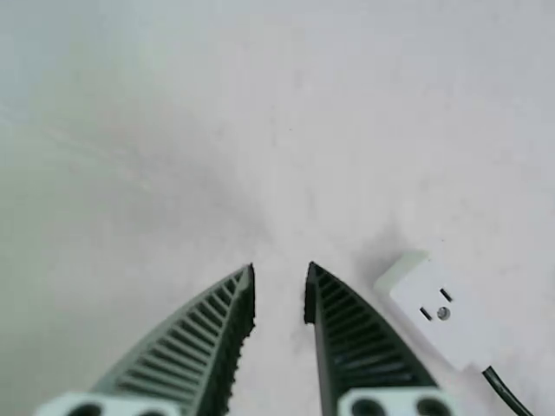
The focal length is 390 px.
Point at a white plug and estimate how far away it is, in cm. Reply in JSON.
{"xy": [446, 318], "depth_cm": 15.8}
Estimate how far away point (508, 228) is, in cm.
17.4
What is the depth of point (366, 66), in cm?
17.4
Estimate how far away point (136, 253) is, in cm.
16.8
